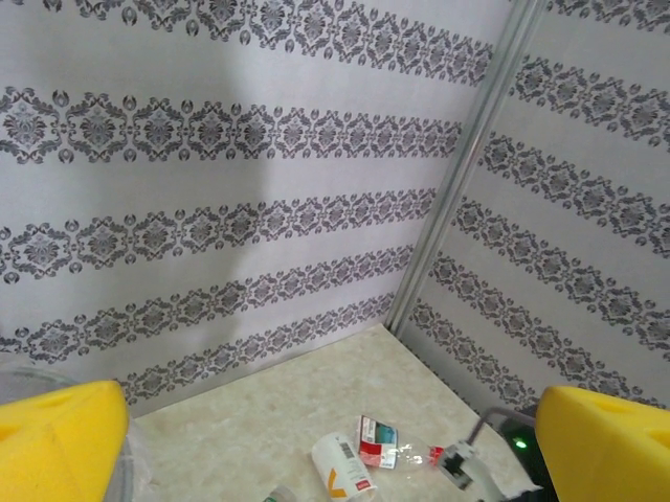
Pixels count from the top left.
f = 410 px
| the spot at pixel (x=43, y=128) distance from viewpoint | 37.9 centimeters |
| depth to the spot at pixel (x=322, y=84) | 54.0 centimeters |
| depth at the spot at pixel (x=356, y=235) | 76.3 centimeters |
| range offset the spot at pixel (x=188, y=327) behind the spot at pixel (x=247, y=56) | 17.3 centimeters |
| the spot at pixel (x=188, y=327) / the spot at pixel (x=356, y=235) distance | 33.1 centimeters |
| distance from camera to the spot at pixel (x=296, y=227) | 65.8 centimeters |
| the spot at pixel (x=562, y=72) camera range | 65.7 centimeters |
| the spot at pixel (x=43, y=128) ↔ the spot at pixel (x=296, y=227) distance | 36.0 centimeters |
